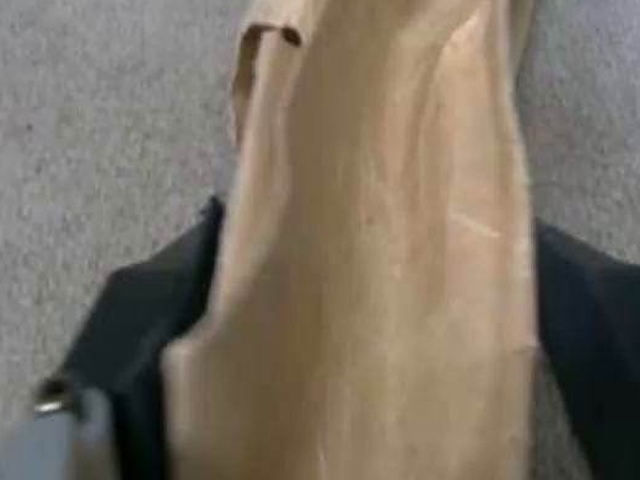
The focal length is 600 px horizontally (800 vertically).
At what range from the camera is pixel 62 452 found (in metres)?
0.073

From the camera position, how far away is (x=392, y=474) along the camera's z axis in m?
0.115

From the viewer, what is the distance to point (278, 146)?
12.3 centimetres

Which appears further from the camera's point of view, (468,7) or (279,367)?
(468,7)

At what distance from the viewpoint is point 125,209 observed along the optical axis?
18.0cm

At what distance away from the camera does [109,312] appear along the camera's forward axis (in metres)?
0.098

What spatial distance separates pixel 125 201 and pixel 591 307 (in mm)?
134

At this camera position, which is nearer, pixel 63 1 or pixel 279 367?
pixel 279 367

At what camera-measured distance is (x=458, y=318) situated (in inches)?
4.78

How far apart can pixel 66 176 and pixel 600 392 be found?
157 mm

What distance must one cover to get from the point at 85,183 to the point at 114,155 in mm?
11

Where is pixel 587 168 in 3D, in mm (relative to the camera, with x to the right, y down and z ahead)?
(81, -16, 180)

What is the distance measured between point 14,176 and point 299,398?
11.9 cm

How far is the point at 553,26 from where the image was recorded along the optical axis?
20.2 cm

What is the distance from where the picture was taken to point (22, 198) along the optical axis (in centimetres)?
18.3

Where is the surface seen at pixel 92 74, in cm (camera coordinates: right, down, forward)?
(-7.6, -4.1, 20.2)

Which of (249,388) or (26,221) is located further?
(26,221)

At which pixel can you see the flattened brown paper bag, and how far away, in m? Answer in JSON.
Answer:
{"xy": [378, 322], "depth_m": 0.133}
